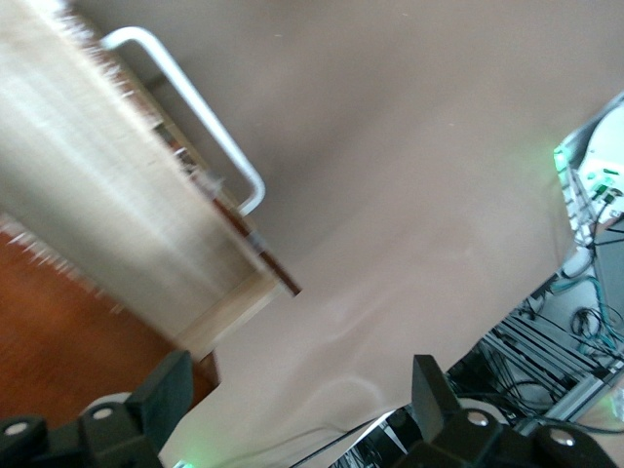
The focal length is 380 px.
What's the camera depth reading for pixel (192, 209), in metres? Leave out the unit.
=> 0.353
What is the depth separation between pixel (62, 292) and pixel (497, 171), the farther of the two, in metres? Leave out the unit.
=> 0.386
For this image, is the drawer located at (97, 185) less than 0.53 meters away from the camera? (yes/no)
=> Yes
